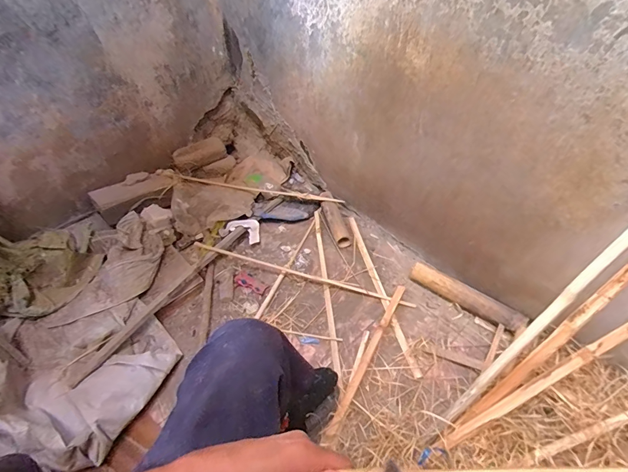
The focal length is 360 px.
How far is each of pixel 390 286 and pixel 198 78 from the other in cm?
105.8

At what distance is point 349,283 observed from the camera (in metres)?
1.192

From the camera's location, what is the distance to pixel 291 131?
1.377 m

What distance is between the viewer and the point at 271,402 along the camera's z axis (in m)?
0.491

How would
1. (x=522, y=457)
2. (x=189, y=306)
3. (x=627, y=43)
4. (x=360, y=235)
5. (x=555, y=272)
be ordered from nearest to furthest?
(x=627, y=43), (x=522, y=457), (x=555, y=272), (x=189, y=306), (x=360, y=235)

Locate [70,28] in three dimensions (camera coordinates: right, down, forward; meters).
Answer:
(-0.720, -0.613, 1.075)

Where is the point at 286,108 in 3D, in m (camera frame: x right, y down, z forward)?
(-0.098, -0.455, 1.301)

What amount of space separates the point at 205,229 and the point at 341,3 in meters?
0.835

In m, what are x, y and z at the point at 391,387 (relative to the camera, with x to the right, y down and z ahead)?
(0.202, 0.394, 0.947)

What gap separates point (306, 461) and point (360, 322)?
2.640 feet

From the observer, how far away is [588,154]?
687 millimetres

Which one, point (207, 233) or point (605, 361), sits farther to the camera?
point (207, 233)

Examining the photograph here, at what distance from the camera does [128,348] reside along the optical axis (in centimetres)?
104.0

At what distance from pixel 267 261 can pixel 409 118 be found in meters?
0.667

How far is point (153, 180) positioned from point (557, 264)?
135.1cm

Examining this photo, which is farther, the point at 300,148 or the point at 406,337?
the point at 300,148

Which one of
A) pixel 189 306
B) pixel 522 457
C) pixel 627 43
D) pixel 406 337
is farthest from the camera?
pixel 189 306

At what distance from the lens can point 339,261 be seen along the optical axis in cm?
124.8

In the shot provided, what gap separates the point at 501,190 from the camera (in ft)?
2.836

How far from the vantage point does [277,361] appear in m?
0.495

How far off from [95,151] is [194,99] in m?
0.414

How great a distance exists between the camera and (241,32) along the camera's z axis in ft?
4.097

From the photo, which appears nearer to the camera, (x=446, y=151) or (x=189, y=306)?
(x=446, y=151)
